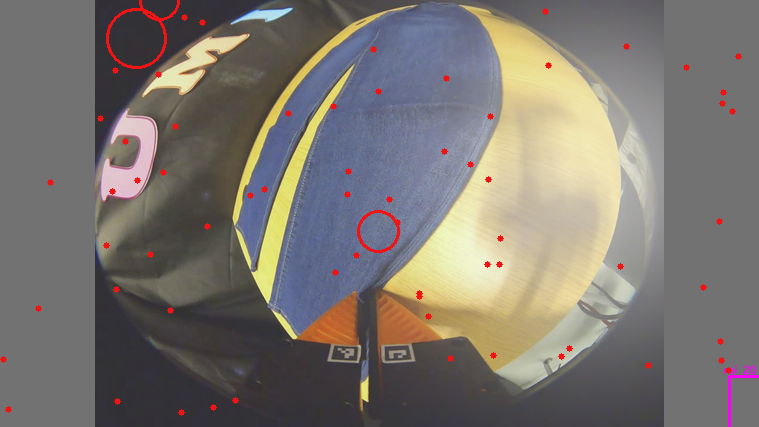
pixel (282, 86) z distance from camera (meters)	0.466
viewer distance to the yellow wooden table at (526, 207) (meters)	0.082
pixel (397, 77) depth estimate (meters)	0.147
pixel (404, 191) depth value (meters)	0.131
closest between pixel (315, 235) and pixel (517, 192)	pixel (517, 192)
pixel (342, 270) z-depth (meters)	0.156
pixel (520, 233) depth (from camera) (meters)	0.082
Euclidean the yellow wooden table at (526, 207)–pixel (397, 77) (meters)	0.179
